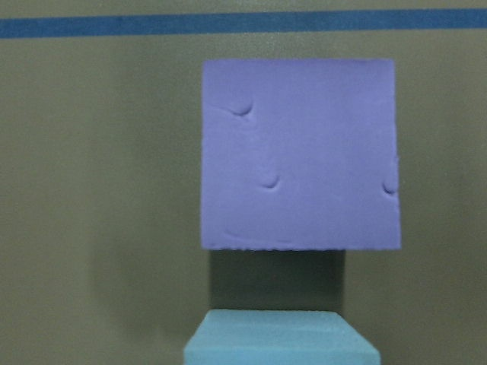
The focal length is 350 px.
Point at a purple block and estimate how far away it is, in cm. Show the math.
Location: (300, 167)
Endpoints: (202, 154), (396, 154)
Span in the image = 396 - 202 = 194 px
Physical span ≈ 6.0 cm
Distance from the camera = focal length * physical span / span in the image = 350 * 6.0 / 194 = 10.8 cm
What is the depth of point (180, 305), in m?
0.166
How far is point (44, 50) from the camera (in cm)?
17.4
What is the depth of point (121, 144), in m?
0.171
